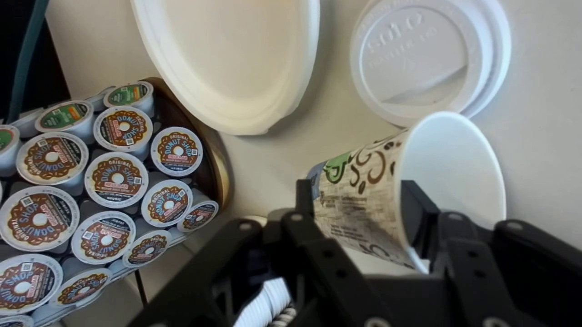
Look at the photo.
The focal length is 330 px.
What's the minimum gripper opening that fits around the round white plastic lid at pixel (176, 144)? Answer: Roughly 5.1 centimeters.
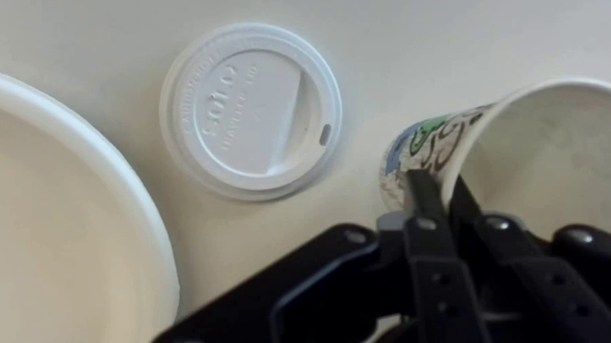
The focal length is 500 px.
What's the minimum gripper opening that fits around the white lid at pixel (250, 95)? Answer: Roughly 8.9 centimeters.
